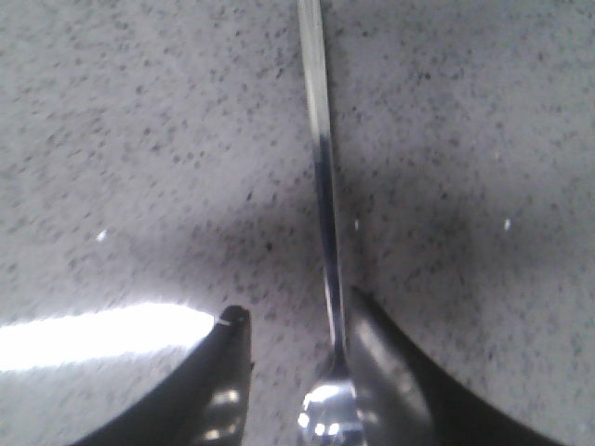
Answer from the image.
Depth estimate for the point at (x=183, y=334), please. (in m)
0.175 m.
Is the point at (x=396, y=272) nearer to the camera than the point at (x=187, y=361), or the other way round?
The point at (x=187, y=361).
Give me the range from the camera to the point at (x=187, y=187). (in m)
0.174 m.
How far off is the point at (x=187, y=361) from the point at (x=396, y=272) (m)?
0.111 m.
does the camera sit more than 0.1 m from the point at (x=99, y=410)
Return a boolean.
True
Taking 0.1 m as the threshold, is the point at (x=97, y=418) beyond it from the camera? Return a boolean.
True
